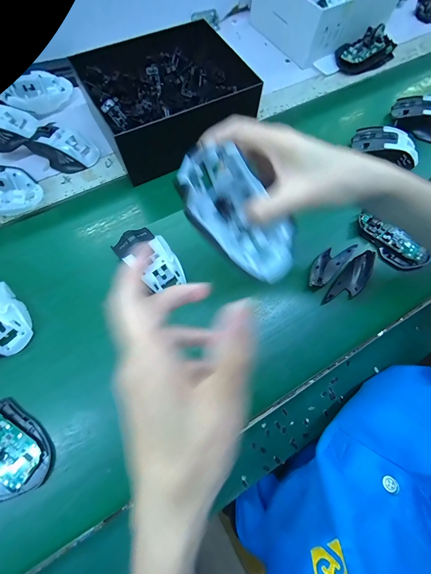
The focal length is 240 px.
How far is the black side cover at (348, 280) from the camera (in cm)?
33.8
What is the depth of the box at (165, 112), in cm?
39.2
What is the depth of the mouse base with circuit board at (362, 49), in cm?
49.5
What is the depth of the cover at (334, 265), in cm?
34.4
